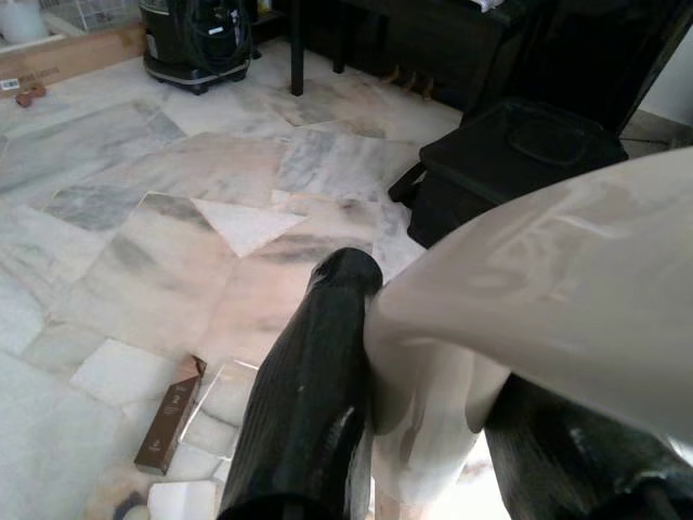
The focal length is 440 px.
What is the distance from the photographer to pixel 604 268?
0.076 meters

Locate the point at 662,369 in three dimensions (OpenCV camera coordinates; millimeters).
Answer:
(49, 18, 66)

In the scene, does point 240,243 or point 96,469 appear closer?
point 96,469

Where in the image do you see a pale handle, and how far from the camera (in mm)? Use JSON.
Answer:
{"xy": [521, 325], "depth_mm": 81}

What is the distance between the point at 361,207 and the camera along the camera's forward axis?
1.214 meters

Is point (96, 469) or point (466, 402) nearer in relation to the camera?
point (466, 402)

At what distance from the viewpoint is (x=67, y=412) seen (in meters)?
0.772

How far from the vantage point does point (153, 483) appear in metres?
0.702

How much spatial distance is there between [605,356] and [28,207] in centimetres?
131.7

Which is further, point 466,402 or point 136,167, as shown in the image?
point 136,167

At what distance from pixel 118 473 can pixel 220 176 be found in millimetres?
786

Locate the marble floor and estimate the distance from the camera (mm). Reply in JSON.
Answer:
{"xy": [162, 196], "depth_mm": 1156}

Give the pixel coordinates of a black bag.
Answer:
(509, 163)

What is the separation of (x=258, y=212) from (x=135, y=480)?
26.12 inches

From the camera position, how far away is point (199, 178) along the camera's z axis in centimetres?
122.2

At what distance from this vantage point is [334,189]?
125.2 cm

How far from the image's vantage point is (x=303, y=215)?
3.823ft

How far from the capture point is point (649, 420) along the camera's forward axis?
70 millimetres

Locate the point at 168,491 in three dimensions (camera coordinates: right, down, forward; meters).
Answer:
(-0.287, 0.389, 0.696)

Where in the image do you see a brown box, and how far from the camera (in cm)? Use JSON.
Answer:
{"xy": [167, 424], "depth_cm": 73.0}

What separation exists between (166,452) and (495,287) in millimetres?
765
